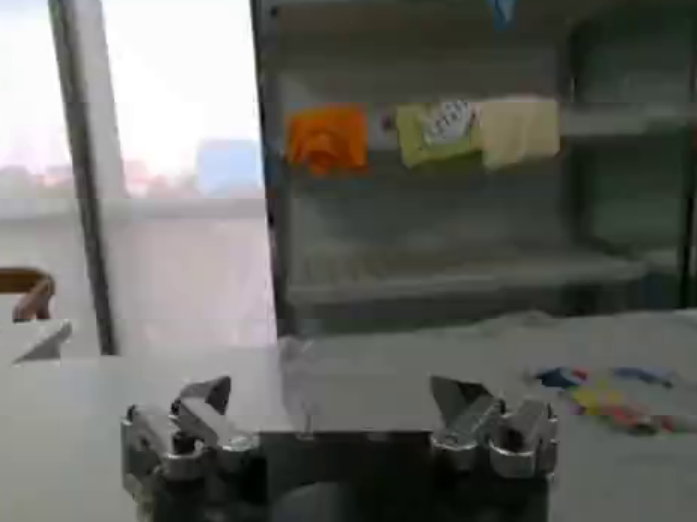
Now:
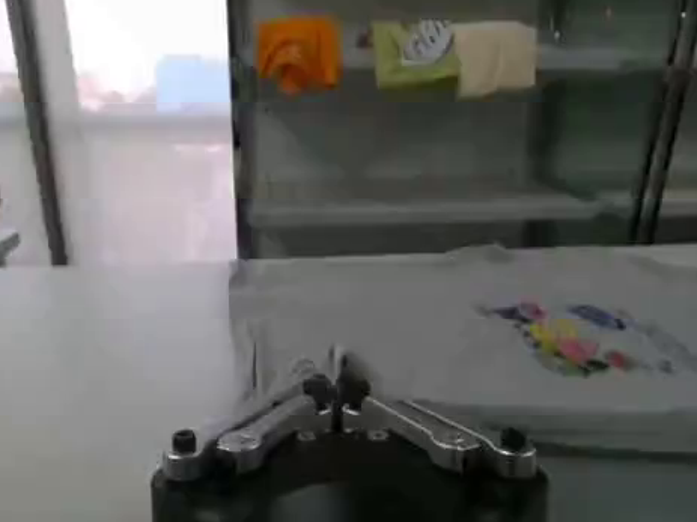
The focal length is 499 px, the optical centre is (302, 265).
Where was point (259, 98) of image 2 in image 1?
[292, 181]
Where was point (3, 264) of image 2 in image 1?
[57, 354]
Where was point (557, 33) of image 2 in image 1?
[577, 98]
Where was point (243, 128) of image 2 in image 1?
[277, 210]
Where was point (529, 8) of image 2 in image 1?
[547, 79]
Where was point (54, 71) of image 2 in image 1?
[105, 168]
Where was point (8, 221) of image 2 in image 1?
[61, 311]
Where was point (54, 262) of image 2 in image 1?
[103, 345]
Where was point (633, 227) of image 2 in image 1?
[682, 286]
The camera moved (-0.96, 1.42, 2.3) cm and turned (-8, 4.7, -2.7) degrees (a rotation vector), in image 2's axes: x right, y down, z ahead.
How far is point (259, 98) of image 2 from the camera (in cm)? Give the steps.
Same point in image 1: (292, 181)
Lens distortion: small
With the camera's turn undone = (292, 181) rotated by (8, -4.7, 2.7) degrees = (256, 105)
Parallax in y = 105 - 98 = 7 px, too small to triangulate
Depth by eye ≈ 146.6 cm
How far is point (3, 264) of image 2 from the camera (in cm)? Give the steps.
Same point in image 1: (57, 354)
Lens distortion: small
With the camera's turn undone = (57, 354) rotated by (8, -4.7, 2.7) degrees = (5, 273)
Parallax in y = 273 - 264 = 9 px, too small to triangulate
Depth by eye ≈ 76.0 cm
